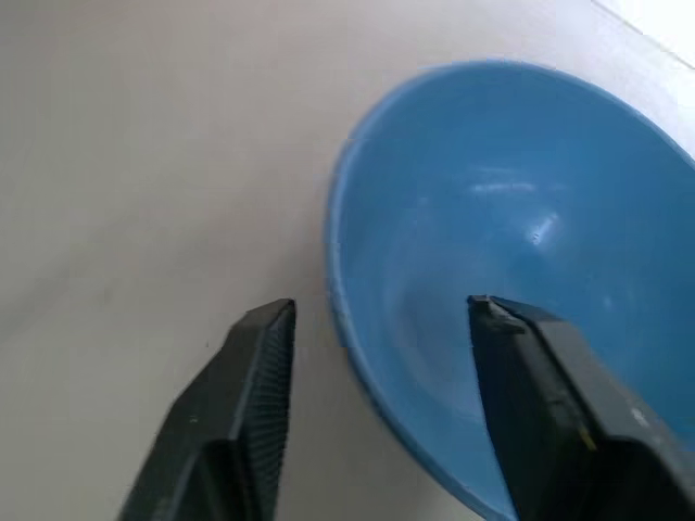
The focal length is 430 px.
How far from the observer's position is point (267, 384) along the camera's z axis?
7.4 centimetres

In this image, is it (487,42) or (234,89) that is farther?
(487,42)

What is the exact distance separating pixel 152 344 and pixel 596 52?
28.1cm

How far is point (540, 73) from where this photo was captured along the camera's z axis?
14.0cm

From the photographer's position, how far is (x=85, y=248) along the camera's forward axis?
5.30 inches

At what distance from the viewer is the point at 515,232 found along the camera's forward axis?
0.522ft

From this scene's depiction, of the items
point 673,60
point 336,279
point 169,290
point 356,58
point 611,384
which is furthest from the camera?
point 673,60

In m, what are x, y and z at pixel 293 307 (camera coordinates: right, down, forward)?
(-0.011, 0.011, 0.102)

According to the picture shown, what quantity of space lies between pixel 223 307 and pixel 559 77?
0.134 metres

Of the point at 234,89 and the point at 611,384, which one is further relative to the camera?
the point at 234,89

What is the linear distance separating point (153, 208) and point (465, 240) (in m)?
0.108

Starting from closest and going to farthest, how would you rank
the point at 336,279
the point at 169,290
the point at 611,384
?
1. the point at 611,384
2. the point at 336,279
3. the point at 169,290

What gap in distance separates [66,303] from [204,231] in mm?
46

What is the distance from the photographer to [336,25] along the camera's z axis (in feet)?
0.645

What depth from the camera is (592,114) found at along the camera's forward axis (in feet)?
0.464

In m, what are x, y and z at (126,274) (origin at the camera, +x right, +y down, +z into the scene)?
(-0.068, 0.004, 0.134)

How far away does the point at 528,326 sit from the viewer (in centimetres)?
7.6

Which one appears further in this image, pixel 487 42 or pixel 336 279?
pixel 487 42

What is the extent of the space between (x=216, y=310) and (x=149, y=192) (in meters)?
0.048

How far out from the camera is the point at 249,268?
144 mm

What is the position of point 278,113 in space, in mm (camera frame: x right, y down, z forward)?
(-25, -59, 170)

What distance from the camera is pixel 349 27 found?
0.198m

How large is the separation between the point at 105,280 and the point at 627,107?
7.04 inches
